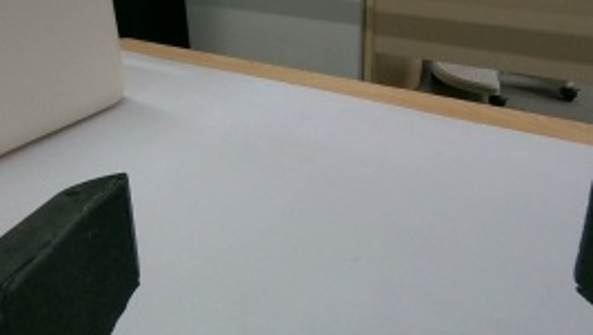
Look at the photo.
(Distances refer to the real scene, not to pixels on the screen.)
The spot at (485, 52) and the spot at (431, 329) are 1.317 m apart.
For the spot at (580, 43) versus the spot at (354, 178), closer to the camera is the spot at (354, 178).
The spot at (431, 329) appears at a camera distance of 0.235 m.
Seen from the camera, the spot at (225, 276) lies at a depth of 0.274 m.
